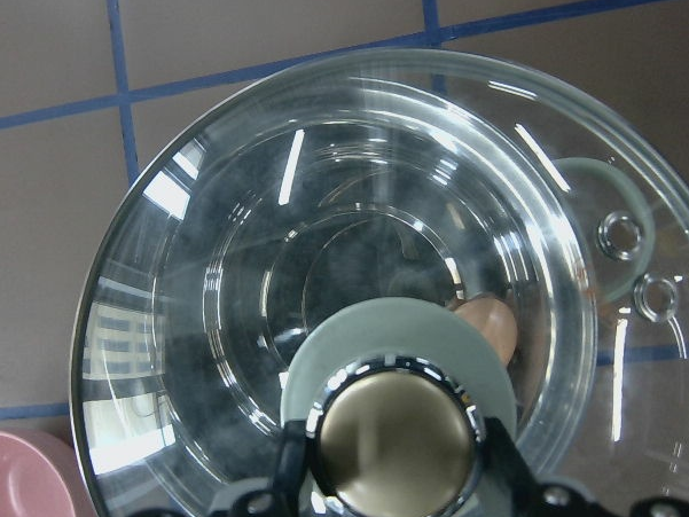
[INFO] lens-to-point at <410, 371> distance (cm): 14.5
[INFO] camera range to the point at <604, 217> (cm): 21.3
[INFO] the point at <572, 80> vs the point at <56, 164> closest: point at <572, 80>
